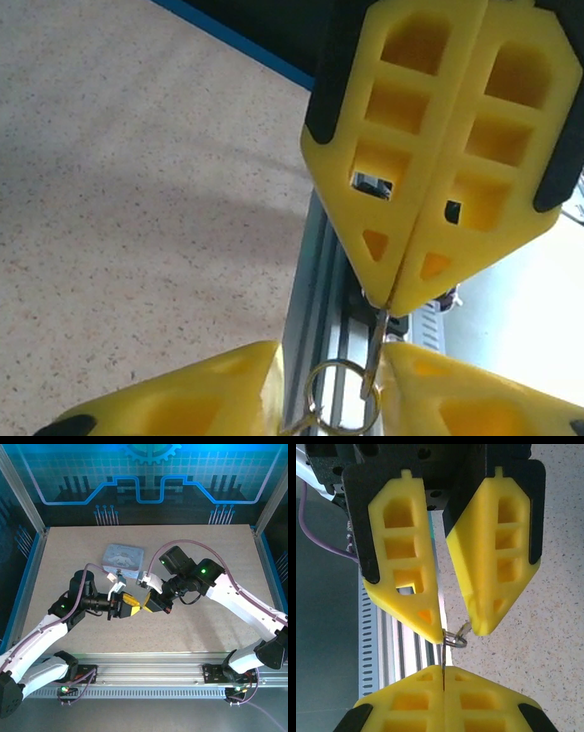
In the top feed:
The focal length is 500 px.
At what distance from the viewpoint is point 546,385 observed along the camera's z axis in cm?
55.4

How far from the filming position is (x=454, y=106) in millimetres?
94

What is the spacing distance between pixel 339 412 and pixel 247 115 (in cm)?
36.5

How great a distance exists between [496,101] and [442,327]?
0.481m

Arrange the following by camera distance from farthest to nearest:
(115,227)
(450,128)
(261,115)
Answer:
(261,115) → (115,227) → (450,128)

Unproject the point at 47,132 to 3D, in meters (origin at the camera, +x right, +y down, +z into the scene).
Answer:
(-0.214, -0.075, 0.440)

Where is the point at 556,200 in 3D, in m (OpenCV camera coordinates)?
(0.052, -0.003, 0.094)

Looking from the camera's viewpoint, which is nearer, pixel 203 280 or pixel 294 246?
pixel 203 280

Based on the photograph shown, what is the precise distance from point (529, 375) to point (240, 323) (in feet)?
1.153

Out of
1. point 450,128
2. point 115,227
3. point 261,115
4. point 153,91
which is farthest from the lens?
point 261,115

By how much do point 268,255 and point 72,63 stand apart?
0.287 metres

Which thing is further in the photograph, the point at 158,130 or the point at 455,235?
the point at 158,130

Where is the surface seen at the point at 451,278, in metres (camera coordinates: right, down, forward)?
(0.034, 0.013, 0.104)

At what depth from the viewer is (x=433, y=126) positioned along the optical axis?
9.5 cm

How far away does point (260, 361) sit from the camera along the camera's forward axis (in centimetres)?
8.3

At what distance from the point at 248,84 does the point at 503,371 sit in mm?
470

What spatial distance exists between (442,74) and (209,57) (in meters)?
0.612

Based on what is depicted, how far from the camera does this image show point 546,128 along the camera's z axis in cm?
9.1

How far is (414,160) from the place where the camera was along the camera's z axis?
0.098 meters

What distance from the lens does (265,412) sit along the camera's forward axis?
0.250ft

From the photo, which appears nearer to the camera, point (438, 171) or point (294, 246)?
point (438, 171)

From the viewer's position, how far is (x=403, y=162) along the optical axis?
0.100 m

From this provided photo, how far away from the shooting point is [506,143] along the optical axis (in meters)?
0.098
